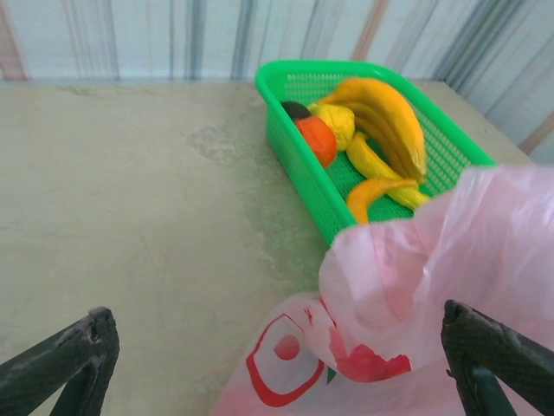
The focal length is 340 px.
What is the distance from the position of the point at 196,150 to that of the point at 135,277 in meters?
0.20

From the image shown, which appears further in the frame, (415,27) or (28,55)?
(415,27)

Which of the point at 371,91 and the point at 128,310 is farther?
the point at 371,91

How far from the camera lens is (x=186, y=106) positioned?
525mm

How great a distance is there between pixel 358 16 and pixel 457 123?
0.30 metres

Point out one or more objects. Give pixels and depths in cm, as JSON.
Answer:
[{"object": "orange fruit", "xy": [318, 139], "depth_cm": 43.1}, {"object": "bananas", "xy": [385, 113], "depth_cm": 46.7}]

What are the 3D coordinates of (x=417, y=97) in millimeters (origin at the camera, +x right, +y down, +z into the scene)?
(221, -166, 515)

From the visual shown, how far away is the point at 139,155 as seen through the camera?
436mm

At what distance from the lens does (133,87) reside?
0.53 meters

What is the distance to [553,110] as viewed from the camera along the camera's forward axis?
0.68m

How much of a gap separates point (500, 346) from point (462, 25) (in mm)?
905

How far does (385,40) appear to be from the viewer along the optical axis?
709 millimetres

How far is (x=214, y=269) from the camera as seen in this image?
14.04 inches

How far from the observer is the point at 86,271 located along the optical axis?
324 mm

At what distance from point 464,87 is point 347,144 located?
52.7 cm

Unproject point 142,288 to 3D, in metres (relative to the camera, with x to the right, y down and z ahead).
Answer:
(-0.127, 0.080, 0.327)

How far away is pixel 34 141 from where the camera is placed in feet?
1.35

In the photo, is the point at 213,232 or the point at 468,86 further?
the point at 468,86
